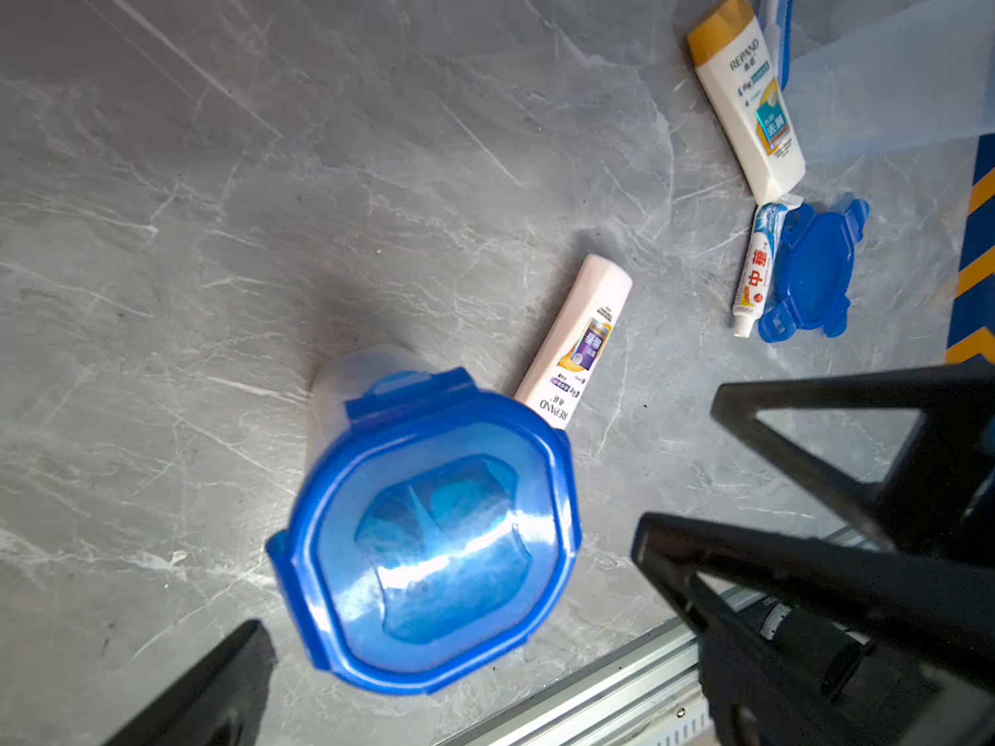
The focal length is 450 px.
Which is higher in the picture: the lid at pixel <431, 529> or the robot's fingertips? The lid at pixel <431, 529> is higher in the picture.
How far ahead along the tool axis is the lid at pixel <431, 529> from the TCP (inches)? The lid at pixel <431, 529>: 1.0 inches.
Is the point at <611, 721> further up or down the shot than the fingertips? The point at <611, 721> is further down in the shot.
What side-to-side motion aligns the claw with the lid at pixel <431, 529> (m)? 0.015 meters left to line up with the lid at pixel <431, 529>.
